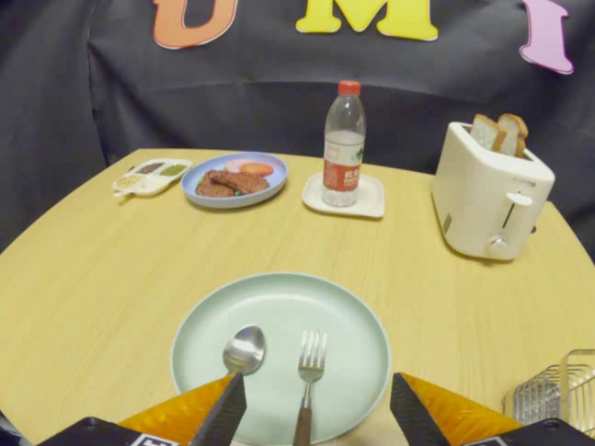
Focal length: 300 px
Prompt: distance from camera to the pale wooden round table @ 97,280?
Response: 347 mm

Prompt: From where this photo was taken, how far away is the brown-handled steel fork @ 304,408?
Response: 201 mm

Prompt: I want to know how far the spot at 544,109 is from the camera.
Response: 518 mm

